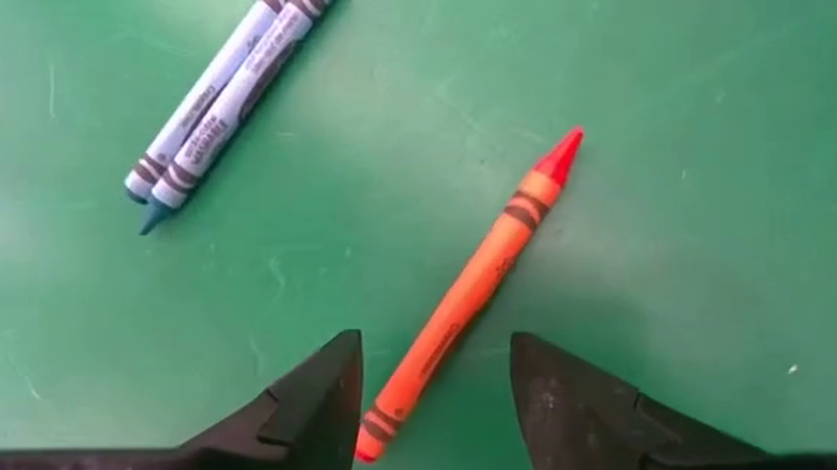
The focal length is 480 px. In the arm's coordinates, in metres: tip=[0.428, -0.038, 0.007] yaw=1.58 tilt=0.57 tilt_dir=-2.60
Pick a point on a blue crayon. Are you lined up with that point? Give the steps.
Blue crayon: at (241, 93)
Where the gripper would land: (441, 351)
Gap right in the image ≈ -0.054 m
Gap up in the image ≈ 0.071 m
Image right, in the arm's axes = (cos(yaw), sin(yaw)) = (cos(1.58), sin(1.58)) = (-0.009, 1.000)
Image up, in the arm's axes = (-sin(yaw), cos(yaw)) = (-1.000, -0.009)
Move = gap right × image right + gap up × image up = -0.054 × (-0.009, 1.000) + 0.071 × (-1.000, -0.009) = (-0.071, -0.055) m
Goal = tip + move = (0.428, -0.038) + (-0.071, -0.055) = (0.357, -0.093) m
Length of the move = √((-0.071)² + (-0.055)²) = 0.090 m
Lined up (within 0.02 m)? 0.090 ≥ 0.02, so no
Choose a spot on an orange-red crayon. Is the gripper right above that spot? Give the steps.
Orange-red crayon: at (532, 200)
Where the gripper would land: (441, 351)
Gap right in the image ≈ 0.022 m
Gap up in the image ≈ 0.035 m
Image right, in the arm's axes = (cos(yaw), sin(yaw)) = (cos(1.58), sin(1.58)) = (-0.009, 1.000)
Image up, in the arm's axes = (-sin(yaw), cos(yaw)) = (-1.000, -0.009)
Move = gap right × image right + gap up × image up = 0.022 × (-0.009, 1.000) + 0.035 × (-1.000, -0.009) = (-0.035, 0.022) m
Goal = tip + move = (0.428, -0.038) + (-0.035, 0.022) = (0.393, -0.016) m
Length of the move = √((-0.035)² + 0.022²) = 0.041 m
Lined up (within 0.02 m)? 0.041 ≥ 0.02, so no
